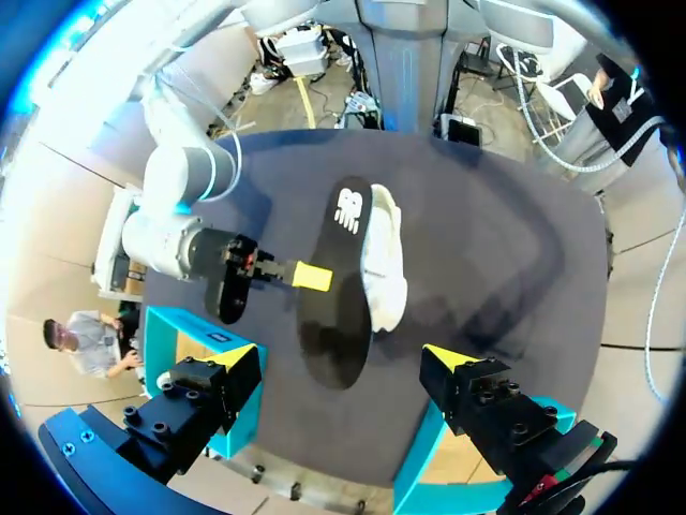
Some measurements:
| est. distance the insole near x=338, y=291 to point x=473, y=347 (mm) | 376 |
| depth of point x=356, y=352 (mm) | 236 |
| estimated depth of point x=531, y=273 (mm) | 414 |
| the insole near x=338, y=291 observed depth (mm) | 249 |
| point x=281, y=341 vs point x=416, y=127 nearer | point x=281, y=341 |
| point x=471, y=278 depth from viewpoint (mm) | 449 |
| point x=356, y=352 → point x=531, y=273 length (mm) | 490 |
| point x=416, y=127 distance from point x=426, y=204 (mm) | 566 |
